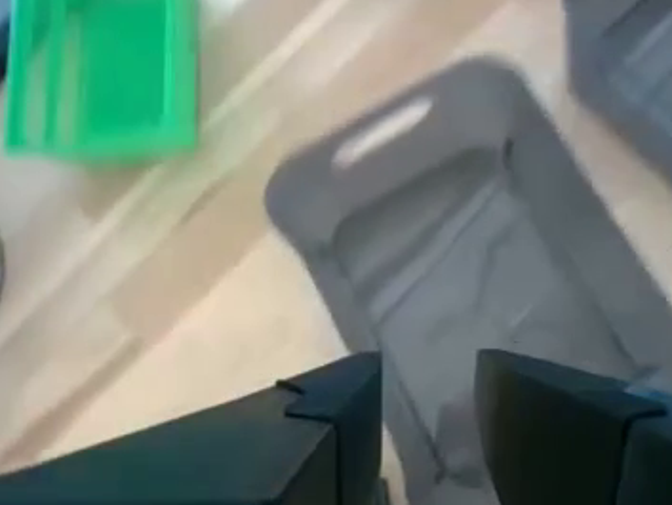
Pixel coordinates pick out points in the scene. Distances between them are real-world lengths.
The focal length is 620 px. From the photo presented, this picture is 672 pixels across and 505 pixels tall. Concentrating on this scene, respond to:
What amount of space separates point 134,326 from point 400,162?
19.7 cm

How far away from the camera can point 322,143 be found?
0.393 metres

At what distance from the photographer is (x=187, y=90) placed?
0.390 meters

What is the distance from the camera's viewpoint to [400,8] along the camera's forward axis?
40.3 centimetres

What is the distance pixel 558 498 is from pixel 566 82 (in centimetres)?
33.2

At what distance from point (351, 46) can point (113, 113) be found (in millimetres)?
166

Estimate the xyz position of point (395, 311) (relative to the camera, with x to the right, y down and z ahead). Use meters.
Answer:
(0.034, 0.034, 0.353)

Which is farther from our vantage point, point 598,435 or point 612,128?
point 612,128

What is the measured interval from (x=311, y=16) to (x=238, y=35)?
5.2cm

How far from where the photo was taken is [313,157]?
0.393 m

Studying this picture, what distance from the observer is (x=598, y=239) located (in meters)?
0.331

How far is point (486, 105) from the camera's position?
0.368 meters

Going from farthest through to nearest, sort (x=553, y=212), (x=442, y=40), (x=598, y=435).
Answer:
(x=442, y=40) → (x=553, y=212) → (x=598, y=435)

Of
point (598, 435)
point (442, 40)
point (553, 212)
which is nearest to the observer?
point (598, 435)

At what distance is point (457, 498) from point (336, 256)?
0.153m

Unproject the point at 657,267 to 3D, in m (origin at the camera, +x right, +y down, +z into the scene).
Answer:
(0.173, 0.008, 0.322)

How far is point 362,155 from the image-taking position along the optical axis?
0.383m

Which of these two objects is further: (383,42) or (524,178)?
(383,42)

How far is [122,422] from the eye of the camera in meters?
0.379

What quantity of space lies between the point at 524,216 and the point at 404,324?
9.2cm

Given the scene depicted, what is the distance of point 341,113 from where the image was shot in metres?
0.396

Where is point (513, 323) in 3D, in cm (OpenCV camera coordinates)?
(9.8, 3.9, 33.3)

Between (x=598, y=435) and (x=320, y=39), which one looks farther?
(x=320, y=39)
